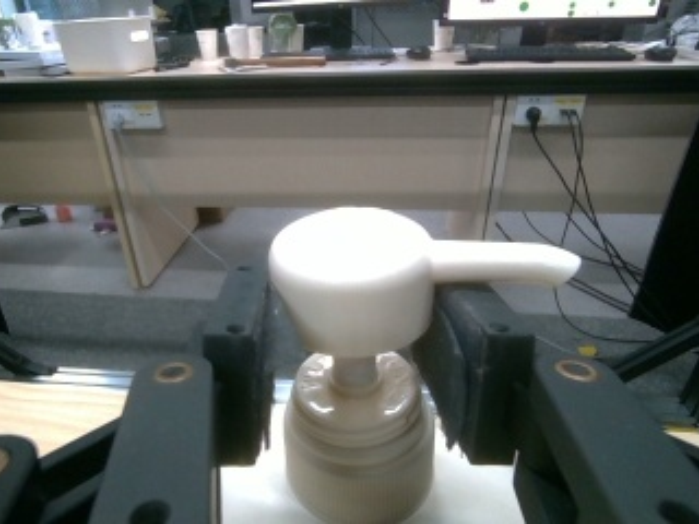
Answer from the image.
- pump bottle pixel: (357, 328)
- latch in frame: no
